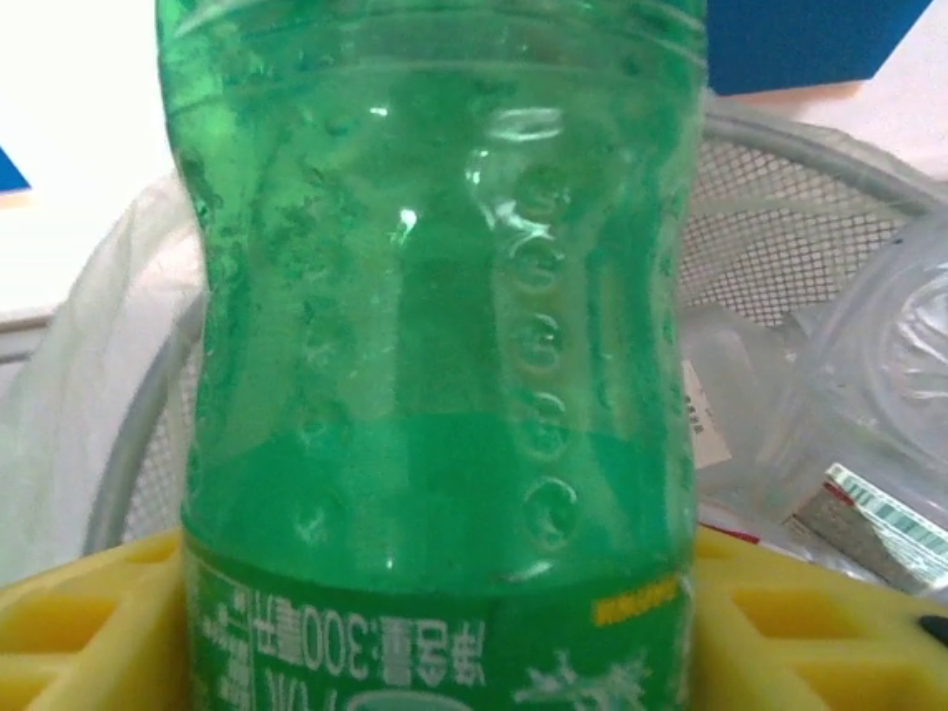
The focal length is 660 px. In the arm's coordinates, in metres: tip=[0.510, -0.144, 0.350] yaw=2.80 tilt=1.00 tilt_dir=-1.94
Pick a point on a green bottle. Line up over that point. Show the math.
Green bottle: at (434, 113)
Going straight down, the gripper lands at: (428, 554)
Gap right in the picture ≈ -0.001 m
Gap up in the picture ≈ 0.030 m
Picture right, in the arm's axes = (cos(yaw), sin(yaw)) = (cos(2.80), sin(2.80)) = (-0.942, 0.335)
Picture up, in the arm's axes = (-sin(yaw), cos(yaw)) = (-0.335, -0.942)
Move = gap right · picture right + gap up · picture up = -0.001 · (-0.942, 0.335) + 0.030 · (-0.335, -0.942) = (-0.009, -0.029) m
Target = tip + move = (0.510, -0.144) + (-0.009, -0.029) = (0.501, -0.173) m
Distance to move = √((-0.009)² + (-0.029)²) = 0.030 m
Lined up before the move (within 0.02 m)? 0.030 ≥ 0.02, so no
